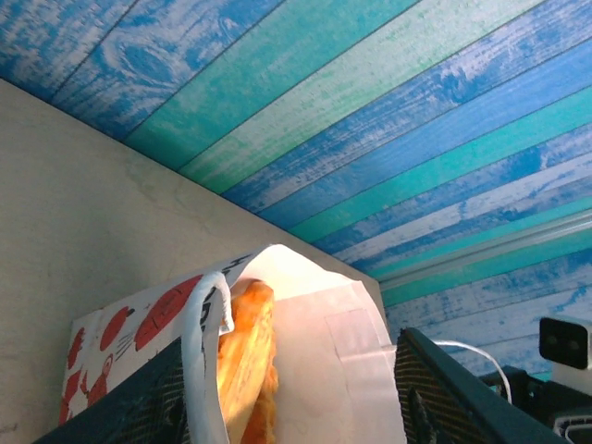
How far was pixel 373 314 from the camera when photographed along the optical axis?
1.005 feet

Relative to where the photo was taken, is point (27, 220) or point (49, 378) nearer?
point (49, 378)

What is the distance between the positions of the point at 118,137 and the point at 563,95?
0.65 metres

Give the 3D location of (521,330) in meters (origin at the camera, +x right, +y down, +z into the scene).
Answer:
(0.540, 0.261, 0.863)

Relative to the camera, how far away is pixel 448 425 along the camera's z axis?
0.07 m

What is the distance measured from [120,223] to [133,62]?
0.19 m

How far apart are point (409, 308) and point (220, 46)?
878mm

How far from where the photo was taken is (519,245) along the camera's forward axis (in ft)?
3.04

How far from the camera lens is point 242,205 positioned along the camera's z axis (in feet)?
2.24

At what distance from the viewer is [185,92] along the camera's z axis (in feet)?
1.49

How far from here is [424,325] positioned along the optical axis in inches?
39.38

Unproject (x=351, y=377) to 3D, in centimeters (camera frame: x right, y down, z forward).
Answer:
(4.8, 13.9, 32.1)

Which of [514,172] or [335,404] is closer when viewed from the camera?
[335,404]

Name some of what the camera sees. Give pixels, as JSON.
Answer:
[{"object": "paper bag", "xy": [202, 370]}]

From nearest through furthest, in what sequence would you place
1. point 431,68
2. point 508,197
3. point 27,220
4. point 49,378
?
1. point 49,378
2. point 27,220
3. point 431,68
4. point 508,197

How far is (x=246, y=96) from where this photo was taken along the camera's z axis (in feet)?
1.55

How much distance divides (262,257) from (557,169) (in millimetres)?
730

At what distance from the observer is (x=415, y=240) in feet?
2.98
